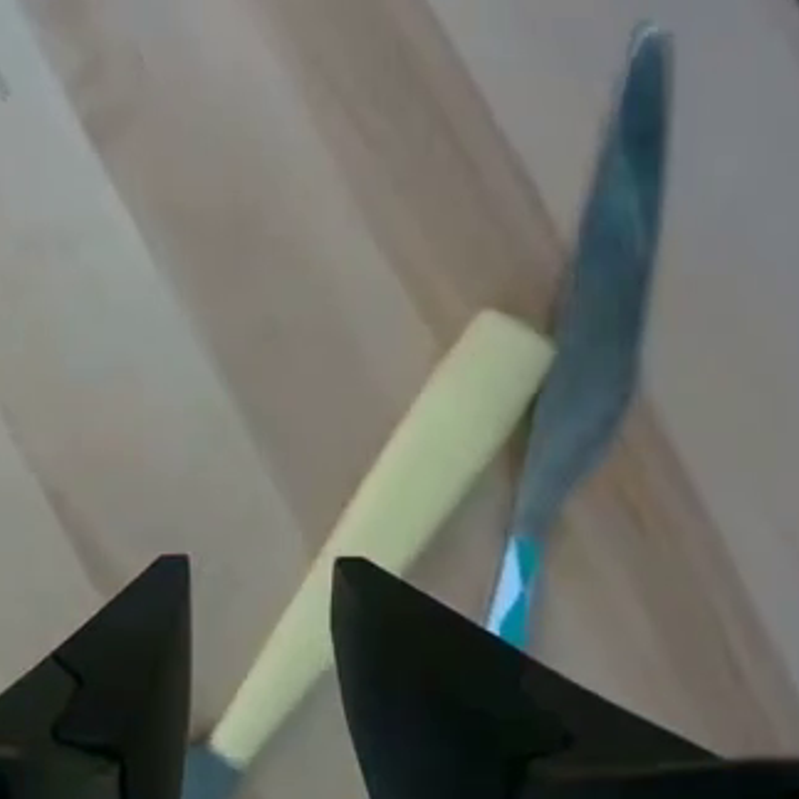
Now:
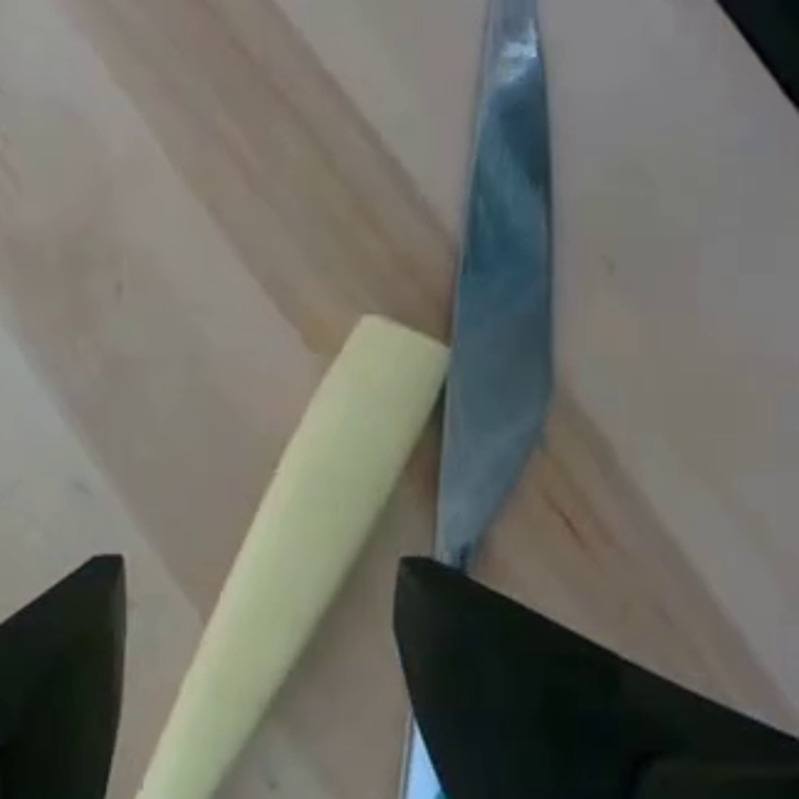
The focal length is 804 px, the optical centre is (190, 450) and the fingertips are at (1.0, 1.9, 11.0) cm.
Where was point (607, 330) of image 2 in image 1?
[686, 344]
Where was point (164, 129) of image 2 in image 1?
[325, 123]
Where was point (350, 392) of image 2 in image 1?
[460, 385]
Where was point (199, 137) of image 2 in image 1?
[355, 132]
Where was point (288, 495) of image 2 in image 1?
[395, 466]
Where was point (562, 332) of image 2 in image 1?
[647, 342]
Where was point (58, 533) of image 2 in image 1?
[194, 460]
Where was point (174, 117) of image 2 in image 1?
[335, 112]
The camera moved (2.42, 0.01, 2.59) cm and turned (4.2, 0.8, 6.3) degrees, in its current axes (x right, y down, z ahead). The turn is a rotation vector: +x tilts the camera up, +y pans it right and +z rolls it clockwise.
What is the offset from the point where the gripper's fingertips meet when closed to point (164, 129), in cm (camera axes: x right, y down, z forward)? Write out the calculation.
In image 1: (325, 123)
Lens distortion: small
Without the rotation = (325, 123) rotated by (-4.2, -0.8, -6.3) degrees = (278, 179)
Disparity in x = 278 - 164 = 114 px
Pixels from centre = 278 - 190 = 88 px
Depth = (focal length * move right - pixels from centre * move ahead) / disparity = (804 * 2.42 - 88 * 2.59) / 114 = (1945.68 - 227.92) / 114 = 1717.76 / 114 = 15.1 cm
Right of the camera = (x - centre x) * depth / focal length = (164 - 190) * 15.1 / 804 = -0.5 cm
Down from the camera = (y - centre y) * depth / focal length = (129 - 450) * 15.1 / 804 = -6.0 cm
Offset = (right, down, depth) - fingertips = (-0.5, -6.0, 15.1) - (1.0, 1.9, 11.0) = (-1.5, -7.9, 4.1) cm
Would closing now pinch that exact spot? no
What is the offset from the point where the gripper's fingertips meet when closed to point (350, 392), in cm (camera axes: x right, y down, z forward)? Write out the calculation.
In image 1: (460, 385)
Lens distortion: small
Without the rotation = (460, 385) rotated by (-4.2, -0.8, -6.3) degrees = (441, 416)
Disparity in x = 441 - 350 = 91 px
Pixels from centre = 441 - 190 = 251 px
Depth = (focal length * move right - pixels from centre * move ahead) / disparity = (804 * 2.42 - 251 * 2.59) / 91 = (1945.68 - 650.09) / 91 = 1295.59 / 91 = 14.2 cm
Right of the camera = (x - centre x) * depth / focal length = (350 - 190) * 14.2 / 804 = 2.8 cm
Down from the camera = (y - centre y) * depth / focal length = (392 - 450) * 14.2 / 804 = -1.0 cm
Offset = (right, down, depth) - fingertips = (2.8, -1.0, 14.2) - (1.0, 1.9, 11.0) = (1.8, -2.9, 3.2) cm
Would closing now pinch that exact spot? no
